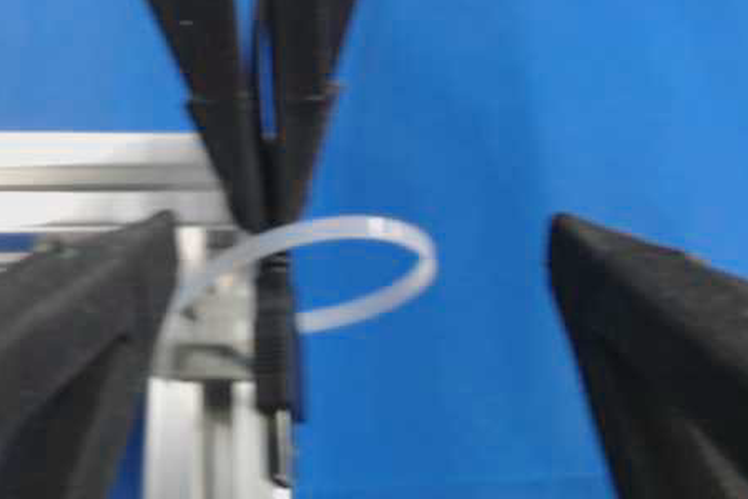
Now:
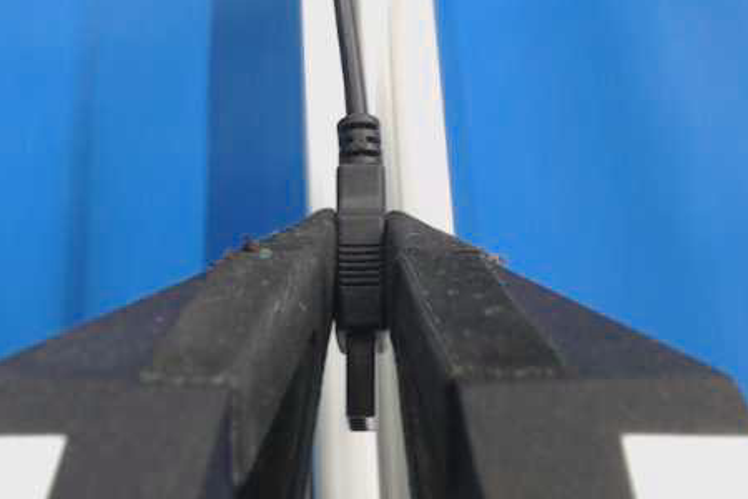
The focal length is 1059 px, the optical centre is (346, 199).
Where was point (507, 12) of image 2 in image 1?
out of view
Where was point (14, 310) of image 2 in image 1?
out of view
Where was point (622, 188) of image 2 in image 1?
out of view
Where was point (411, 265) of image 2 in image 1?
on the gripper
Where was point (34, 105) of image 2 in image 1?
out of view
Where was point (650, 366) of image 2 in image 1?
on the gripper
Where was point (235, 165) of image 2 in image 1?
out of view
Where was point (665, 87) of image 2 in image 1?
out of view
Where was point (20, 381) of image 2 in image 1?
on the gripper
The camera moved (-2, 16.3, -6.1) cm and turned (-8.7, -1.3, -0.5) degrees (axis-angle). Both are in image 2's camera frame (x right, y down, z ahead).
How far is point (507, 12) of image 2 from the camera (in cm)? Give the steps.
Match in image 1: out of view, so can't triangulate
Depth ≈ 27.0 cm
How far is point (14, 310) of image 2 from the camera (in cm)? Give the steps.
Match in image 1: out of view, so can't triangulate
Depth ≈ 22.6 cm
